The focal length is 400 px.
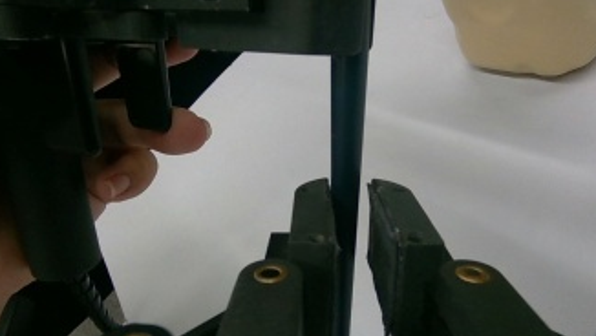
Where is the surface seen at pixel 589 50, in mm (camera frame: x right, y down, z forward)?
(157, -64, 209)

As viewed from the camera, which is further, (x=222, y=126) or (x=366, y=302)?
(x=222, y=126)

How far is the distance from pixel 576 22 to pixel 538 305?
0.141 metres

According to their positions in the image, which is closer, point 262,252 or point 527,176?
point 527,176

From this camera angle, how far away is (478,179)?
8.55 inches

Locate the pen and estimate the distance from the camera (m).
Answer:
(348,134), 0.076 m

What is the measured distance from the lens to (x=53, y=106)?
10.7cm

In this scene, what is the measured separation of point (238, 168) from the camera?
1.184 ft

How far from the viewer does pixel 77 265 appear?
144 mm

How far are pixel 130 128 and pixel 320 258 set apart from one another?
0.103 metres

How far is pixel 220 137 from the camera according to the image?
1.360 ft

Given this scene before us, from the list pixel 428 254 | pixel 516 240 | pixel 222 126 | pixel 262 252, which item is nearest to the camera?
pixel 428 254

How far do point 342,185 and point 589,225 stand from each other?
0.504 ft

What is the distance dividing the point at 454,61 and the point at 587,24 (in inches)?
3.77

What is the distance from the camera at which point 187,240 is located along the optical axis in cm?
33.9

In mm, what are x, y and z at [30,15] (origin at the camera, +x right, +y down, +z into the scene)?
(-54, -31, 84)

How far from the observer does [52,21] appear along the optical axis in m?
0.086

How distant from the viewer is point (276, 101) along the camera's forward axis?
39.5cm
